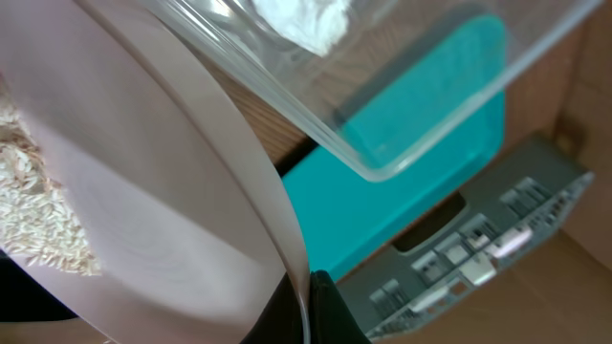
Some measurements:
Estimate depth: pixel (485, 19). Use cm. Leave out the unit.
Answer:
26.1
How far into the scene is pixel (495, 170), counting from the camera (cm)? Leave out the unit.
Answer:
54.1
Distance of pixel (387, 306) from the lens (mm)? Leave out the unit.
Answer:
565
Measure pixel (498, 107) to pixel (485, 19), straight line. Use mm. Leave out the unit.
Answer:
154
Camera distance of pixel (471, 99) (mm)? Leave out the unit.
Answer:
160
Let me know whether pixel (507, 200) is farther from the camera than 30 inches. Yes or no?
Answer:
No
